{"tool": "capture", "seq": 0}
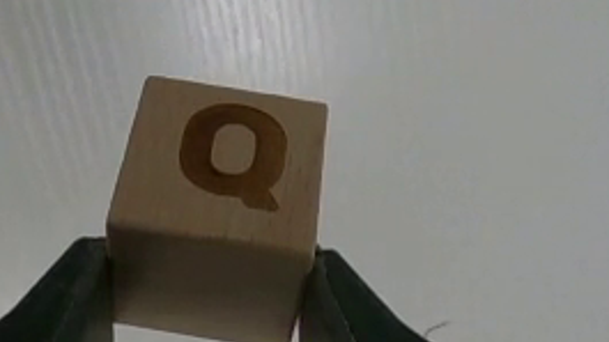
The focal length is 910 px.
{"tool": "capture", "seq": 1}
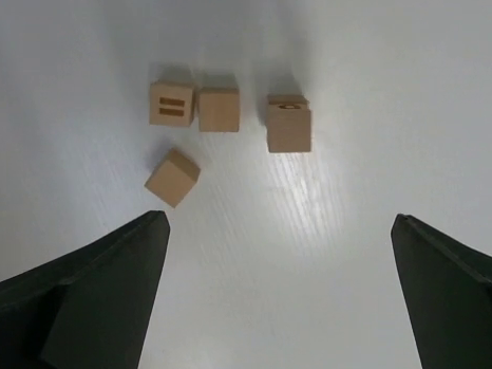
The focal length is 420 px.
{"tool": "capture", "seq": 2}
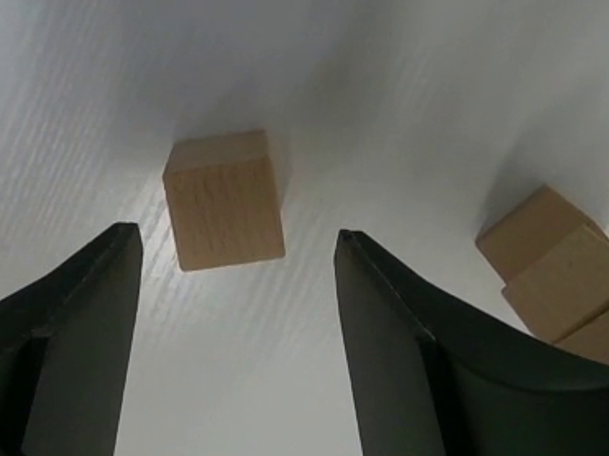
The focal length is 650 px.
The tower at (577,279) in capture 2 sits 7 inches from the camera.
